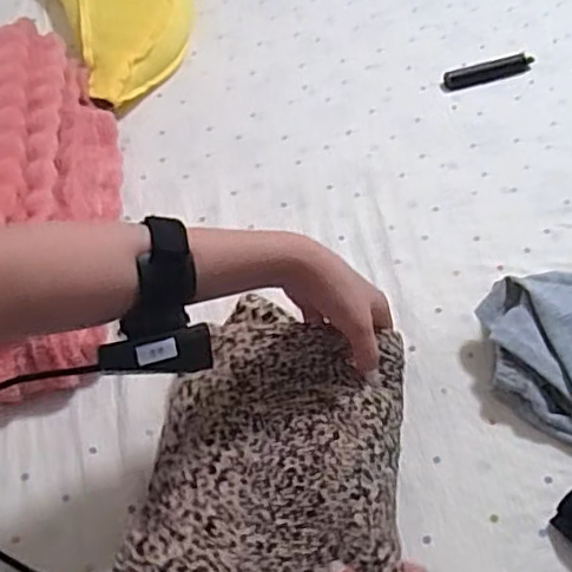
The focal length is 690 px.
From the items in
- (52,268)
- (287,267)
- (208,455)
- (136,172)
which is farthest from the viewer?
(136,172)

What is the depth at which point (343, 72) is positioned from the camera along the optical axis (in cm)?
88.6

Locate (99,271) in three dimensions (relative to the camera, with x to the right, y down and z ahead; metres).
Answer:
(-0.108, -0.009, 0.423)

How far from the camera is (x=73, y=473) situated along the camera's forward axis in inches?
22.91

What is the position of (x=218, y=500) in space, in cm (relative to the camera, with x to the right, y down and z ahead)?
(-4.7, 15.7, 52.4)

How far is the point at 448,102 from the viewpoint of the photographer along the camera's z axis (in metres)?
0.840

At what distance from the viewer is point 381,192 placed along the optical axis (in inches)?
29.31

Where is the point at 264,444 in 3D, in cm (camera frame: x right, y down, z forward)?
(-1.5, 12.1, 54.4)

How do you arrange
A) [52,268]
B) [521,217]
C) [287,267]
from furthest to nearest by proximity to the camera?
[521,217]
[287,267]
[52,268]

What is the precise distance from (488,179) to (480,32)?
0.998 ft

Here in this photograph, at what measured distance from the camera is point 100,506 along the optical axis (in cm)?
56.5

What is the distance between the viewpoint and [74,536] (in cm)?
55.4

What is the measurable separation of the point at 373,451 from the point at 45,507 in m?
0.260

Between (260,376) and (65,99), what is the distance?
15.81 inches

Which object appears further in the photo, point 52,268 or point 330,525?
point 330,525

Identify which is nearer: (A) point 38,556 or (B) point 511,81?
(A) point 38,556

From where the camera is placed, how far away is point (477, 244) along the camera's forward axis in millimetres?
689

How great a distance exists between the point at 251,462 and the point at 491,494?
191mm

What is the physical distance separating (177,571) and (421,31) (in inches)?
29.93

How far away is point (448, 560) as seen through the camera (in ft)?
1.682

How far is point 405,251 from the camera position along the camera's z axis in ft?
2.267

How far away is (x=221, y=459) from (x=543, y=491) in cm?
25.5

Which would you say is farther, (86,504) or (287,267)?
(86,504)
